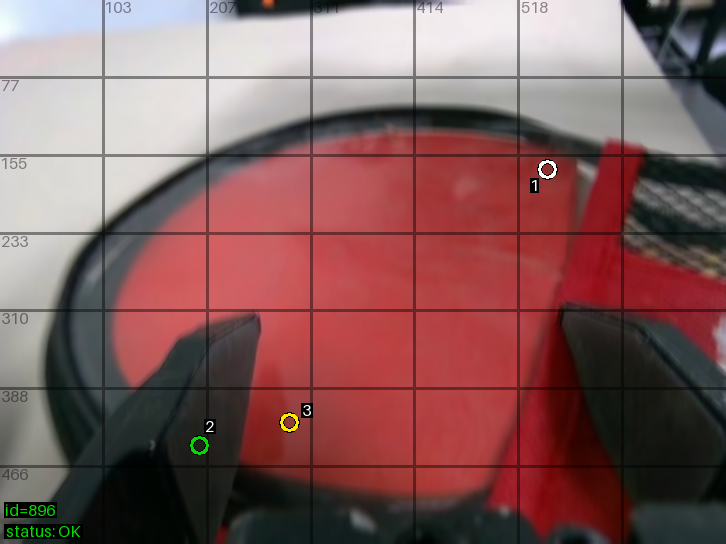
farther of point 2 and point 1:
point 1
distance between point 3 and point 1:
12.0 cm
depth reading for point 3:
10.0 cm
